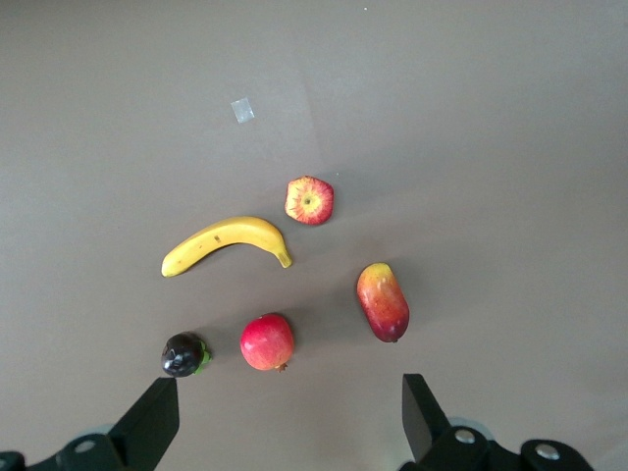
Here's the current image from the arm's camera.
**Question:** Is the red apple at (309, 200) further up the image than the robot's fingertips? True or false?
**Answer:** True.

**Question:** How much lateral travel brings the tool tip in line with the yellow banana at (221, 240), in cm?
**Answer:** About 12.5 centimeters to the left, I think.

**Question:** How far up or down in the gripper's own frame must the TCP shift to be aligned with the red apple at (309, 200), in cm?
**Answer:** You'd move 8.4 centimeters up.

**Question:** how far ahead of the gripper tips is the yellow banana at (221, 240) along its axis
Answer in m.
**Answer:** Something like 0.373 meters.

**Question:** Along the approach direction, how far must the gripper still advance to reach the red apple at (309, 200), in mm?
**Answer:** Close to 344 millimeters.

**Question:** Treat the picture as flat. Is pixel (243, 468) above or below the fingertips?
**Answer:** In the picture, pixel (243, 468) is below the fingertips.

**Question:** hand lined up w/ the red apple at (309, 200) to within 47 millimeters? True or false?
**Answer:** False.

